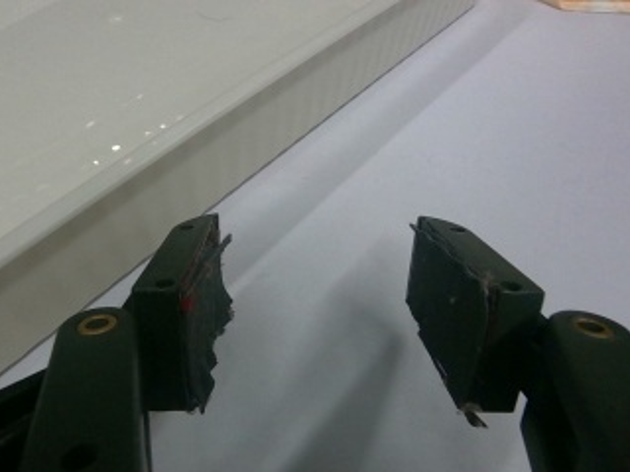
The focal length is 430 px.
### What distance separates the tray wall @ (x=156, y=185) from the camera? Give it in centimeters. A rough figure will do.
about 10 centimeters

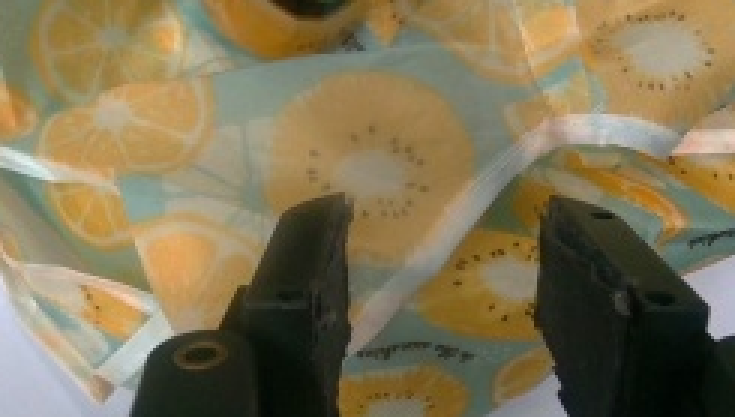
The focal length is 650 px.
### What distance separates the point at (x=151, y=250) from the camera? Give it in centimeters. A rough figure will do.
about 14 centimeters

